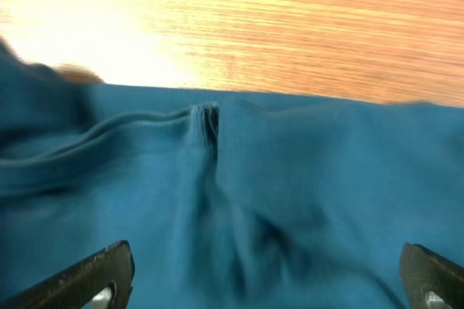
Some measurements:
Operator: To get my fingers lined up with the blue fabric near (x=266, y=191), which way and how far do I move sideways (m)? Return JSON. Use signs: + is right.
Robot: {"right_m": -0.003}
Operator: How far is the blue fabric in front of your fingers, counting only the direction they point (m)? Return JSON.
Robot: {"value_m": 0.063}
